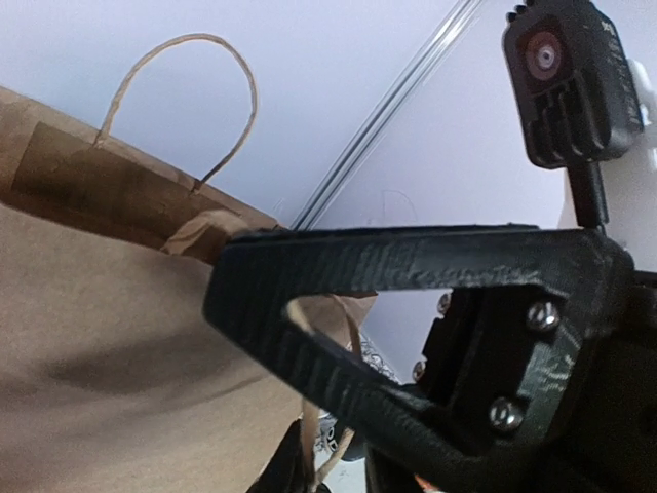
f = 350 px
<question>What is the distance between the point at (347, 402) and the point at (220, 80), measured point to point in cm? A rough figure will do. Say it as you would aloud.</question>
<answer>Forty-four centimetres.</answer>
<question>How far away from the viewer does the point at (423, 150) sit in cm? A rough figure will do. Say it as you would aloud.</question>
<answer>Sixty-five centimetres.</answer>
<question>How much is the distance from the point at (423, 150) to the point at (442, 413) in cm? A rough figure will do. Say it as you would aloud.</question>
<answer>Sixty-four centimetres.</answer>
<question>So which is further, the point at (442, 413) or the point at (220, 80)?</question>
<answer>The point at (220, 80).</answer>
